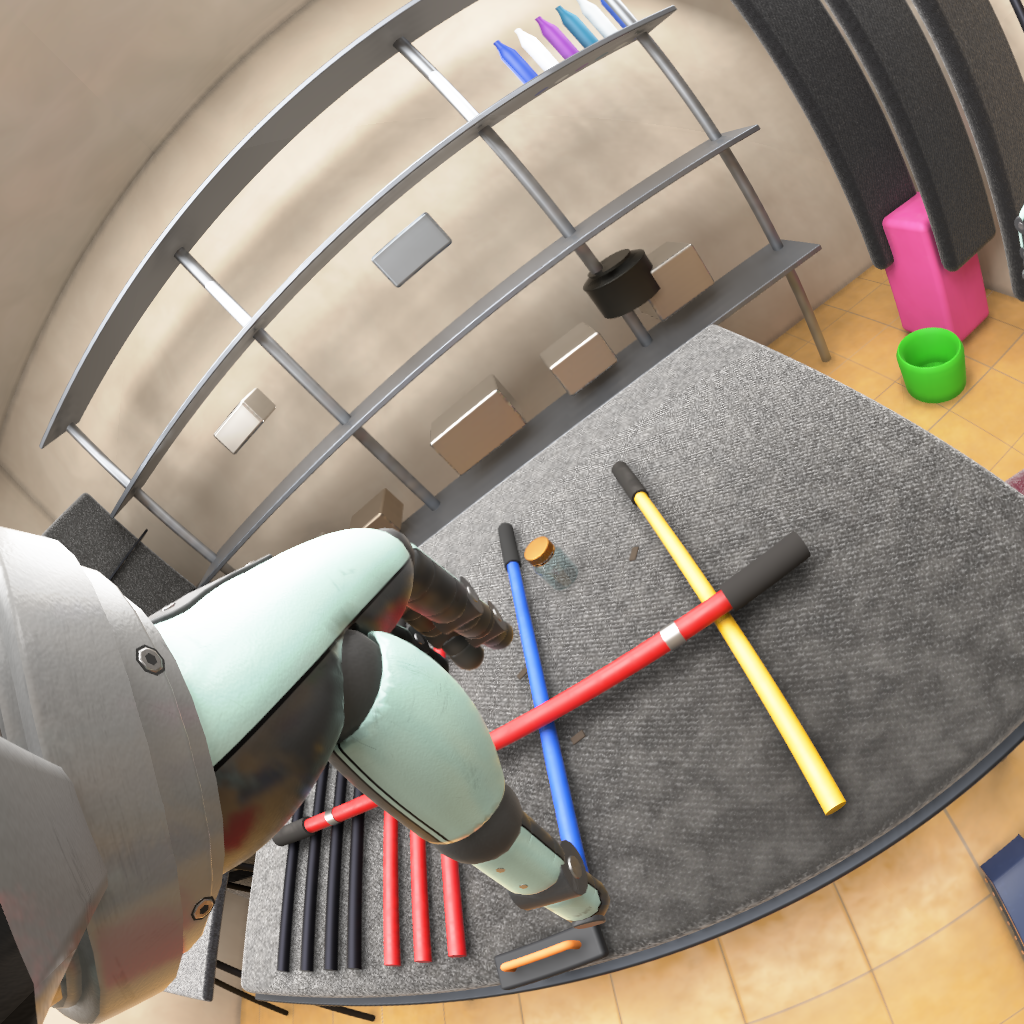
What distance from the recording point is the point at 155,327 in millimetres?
1812

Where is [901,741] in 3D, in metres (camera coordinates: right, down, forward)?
(0.420, 0.248, 0.391)

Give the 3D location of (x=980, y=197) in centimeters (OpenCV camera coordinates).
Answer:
(165.6, -111.1, 97.4)

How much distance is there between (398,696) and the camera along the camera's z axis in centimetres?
8.2

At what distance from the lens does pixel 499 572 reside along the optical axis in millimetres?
1132

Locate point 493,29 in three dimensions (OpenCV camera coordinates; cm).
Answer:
(-7.5, -195.1, 138.1)

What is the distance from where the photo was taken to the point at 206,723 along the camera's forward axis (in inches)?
1.99

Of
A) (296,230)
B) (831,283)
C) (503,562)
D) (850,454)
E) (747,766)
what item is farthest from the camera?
(831,283)

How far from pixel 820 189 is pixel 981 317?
1.038 metres

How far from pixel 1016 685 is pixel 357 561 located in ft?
2.083

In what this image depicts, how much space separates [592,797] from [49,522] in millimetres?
3288

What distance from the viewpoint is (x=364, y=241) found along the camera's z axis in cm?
180.8

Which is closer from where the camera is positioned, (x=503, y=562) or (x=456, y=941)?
(x=456, y=941)

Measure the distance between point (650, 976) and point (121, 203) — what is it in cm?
333.2

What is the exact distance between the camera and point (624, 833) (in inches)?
21.29

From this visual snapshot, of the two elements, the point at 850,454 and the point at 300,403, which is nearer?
the point at 850,454

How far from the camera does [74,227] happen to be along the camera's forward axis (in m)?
1.315

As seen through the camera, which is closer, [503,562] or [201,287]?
[503,562]

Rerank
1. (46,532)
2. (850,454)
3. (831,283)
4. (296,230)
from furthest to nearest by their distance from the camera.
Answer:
(831,283) → (296,230) → (46,532) → (850,454)

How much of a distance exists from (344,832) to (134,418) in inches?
87.78

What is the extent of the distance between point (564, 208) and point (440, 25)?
0.988 meters

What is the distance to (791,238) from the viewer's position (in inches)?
77.13

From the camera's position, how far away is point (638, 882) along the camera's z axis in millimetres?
480
